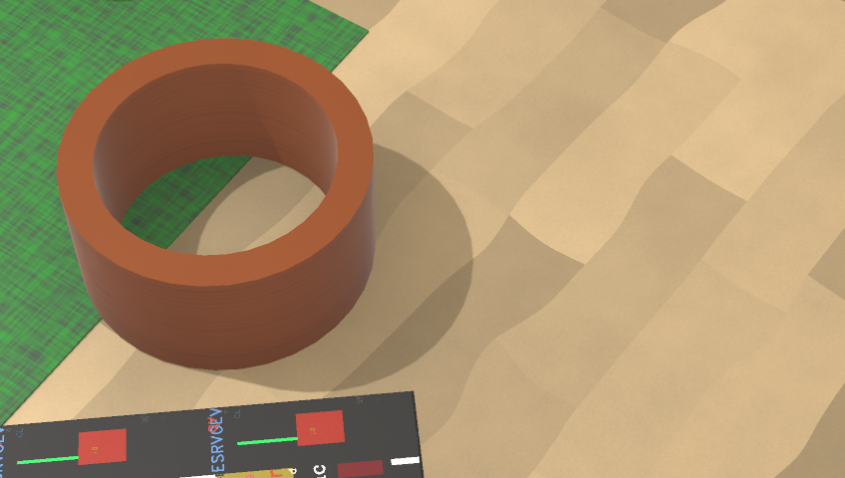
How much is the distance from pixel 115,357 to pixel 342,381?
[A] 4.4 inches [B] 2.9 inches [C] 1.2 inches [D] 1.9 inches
[B] 2.9 inches
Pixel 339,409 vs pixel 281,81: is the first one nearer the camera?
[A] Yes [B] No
[A] Yes
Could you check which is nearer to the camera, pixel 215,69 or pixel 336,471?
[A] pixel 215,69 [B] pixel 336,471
[B] pixel 336,471
